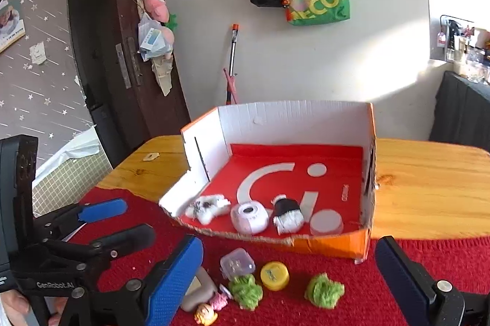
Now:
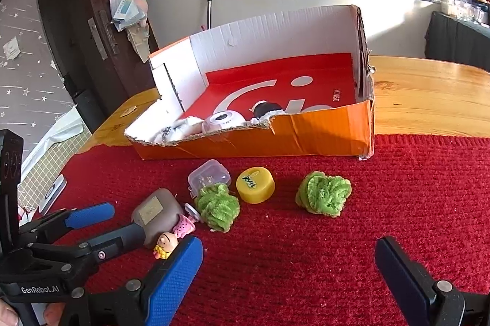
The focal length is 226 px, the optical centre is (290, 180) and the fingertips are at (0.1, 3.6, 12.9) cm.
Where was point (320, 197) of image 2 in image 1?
[322, 298]
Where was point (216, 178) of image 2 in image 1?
[243, 265]
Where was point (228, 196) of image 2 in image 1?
[254, 285]
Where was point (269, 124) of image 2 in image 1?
[291, 243]
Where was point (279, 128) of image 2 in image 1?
[297, 243]
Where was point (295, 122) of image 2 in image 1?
[310, 242]
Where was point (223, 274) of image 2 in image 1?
out of view
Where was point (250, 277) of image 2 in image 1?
out of view
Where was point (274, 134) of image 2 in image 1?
[293, 246]
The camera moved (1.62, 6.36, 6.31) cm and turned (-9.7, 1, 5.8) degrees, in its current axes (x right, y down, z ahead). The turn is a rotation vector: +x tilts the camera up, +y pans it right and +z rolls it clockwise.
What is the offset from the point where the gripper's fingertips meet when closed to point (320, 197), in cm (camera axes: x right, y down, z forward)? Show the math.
In image 1: (322, 298)
Lens distortion: too large to triangulate
Depth by eye ≈ 15.1 cm
Right of the camera = (x - centre x) * depth / focal length = (320 - 290) * 15.1 / 226 = 2.0 cm
Down from the camera = (y - centre y) * depth / focal length = (197 - 180) * 15.1 / 226 = 1.1 cm
From the fingertips = (right, down, depth) - fingertips = (2.0, 1.1, 15.1) - (0.1, 3.6, 12.9) = (1.9, -2.5, 2.2) cm
Between the fingers? no
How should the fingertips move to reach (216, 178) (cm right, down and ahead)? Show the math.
In image 1: (243, 265)
Lens distortion: too large to triangulate
Depth by eye ≈ 18.8 cm
Right of the camera ≈ -6.4 cm
Down from the camera ≈ -0.1 cm
From the fingertips = (right, down, depth) - fingertips = (-6.4, -0.1, 18.8) - (0.1, 3.6, 12.9) = (-6.5, -3.7, 5.9) cm
Between the fingers? no
